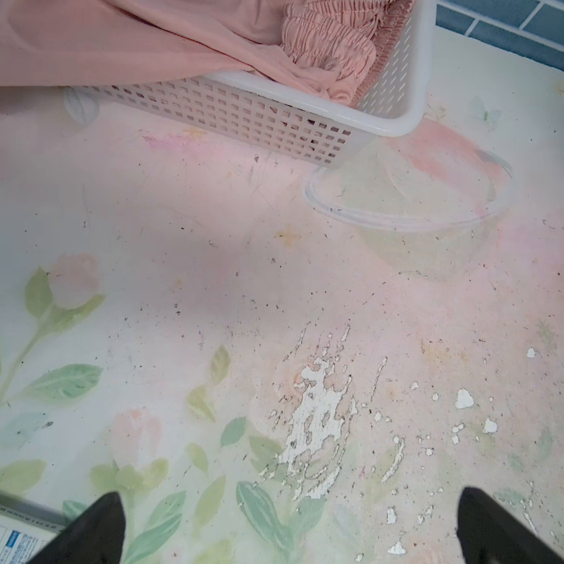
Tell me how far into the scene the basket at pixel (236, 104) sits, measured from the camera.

28.3 cm.

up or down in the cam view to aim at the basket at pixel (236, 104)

Up.

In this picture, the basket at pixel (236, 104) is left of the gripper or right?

Left.

